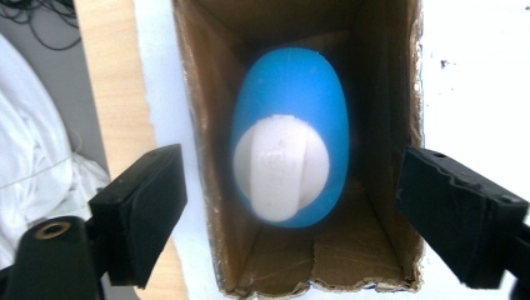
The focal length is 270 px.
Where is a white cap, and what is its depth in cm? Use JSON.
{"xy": [280, 155], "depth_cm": 8.2}
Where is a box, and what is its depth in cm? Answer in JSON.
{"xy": [354, 253], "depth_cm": 14.9}
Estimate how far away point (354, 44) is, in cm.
22.5
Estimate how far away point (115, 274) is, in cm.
6.7
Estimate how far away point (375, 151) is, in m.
0.178
